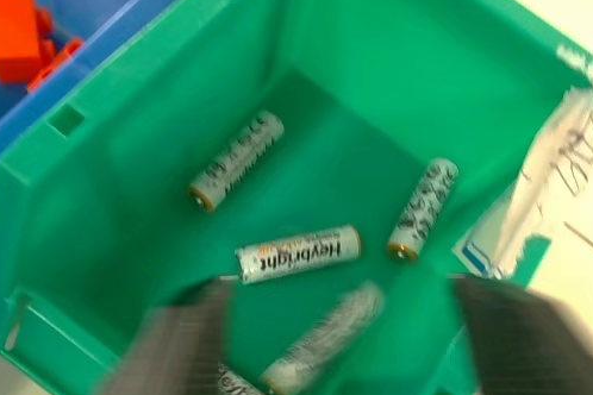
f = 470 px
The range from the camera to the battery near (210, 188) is 0.210 m.
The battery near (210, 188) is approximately 0.013 m in width.
